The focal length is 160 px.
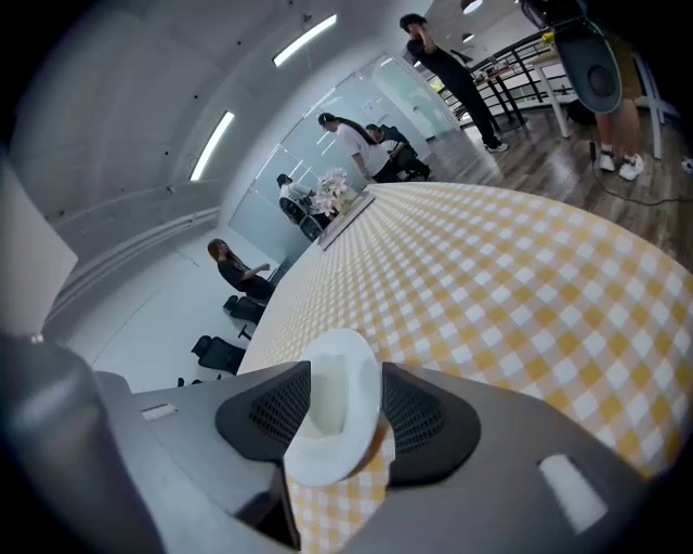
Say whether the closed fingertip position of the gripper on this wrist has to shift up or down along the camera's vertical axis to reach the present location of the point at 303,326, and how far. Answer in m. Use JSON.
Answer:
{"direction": "down", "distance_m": 0.033}

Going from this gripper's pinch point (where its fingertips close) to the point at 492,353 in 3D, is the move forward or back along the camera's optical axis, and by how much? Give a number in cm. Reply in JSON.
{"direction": "back", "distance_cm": 3.9}

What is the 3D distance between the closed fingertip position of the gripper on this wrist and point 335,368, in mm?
64

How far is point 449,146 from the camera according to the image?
2.23 m

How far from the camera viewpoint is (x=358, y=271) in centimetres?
25.6

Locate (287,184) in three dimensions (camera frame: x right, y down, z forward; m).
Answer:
(-0.887, -1.422, 2.161)

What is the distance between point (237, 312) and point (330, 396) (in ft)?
9.27

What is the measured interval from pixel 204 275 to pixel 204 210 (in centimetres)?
136.5

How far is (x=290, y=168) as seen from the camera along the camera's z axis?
9.188ft

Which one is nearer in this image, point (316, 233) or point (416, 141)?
point (316, 233)

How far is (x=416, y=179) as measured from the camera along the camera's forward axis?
2.13 m

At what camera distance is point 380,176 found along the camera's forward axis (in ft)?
5.70

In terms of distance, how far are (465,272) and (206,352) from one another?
2511mm

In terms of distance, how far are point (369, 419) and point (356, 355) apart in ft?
0.19

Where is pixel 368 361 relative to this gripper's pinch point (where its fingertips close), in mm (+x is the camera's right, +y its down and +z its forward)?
(26, 18, 24)

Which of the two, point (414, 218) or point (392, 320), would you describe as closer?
point (392, 320)

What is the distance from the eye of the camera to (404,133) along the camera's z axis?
2541 mm

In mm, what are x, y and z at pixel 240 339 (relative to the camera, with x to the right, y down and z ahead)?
(-1640, 926, 2191)

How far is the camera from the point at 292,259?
3781 millimetres

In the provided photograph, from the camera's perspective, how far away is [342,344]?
0.540 ft

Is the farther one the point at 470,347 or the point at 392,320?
the point at 392,320

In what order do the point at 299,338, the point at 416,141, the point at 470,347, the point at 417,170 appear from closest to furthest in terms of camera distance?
the point at 470,347 < the point at 299,338 < the point at 417,170 < the point at 416,141

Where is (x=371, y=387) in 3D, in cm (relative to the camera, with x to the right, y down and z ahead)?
(1.9, 8.5, 11.3)

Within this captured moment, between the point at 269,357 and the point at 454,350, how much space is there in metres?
0.38

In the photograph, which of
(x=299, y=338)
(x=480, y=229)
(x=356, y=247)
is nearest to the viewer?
(x=480, y=229)

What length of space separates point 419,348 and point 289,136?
3.87 metres

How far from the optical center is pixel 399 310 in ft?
0.47
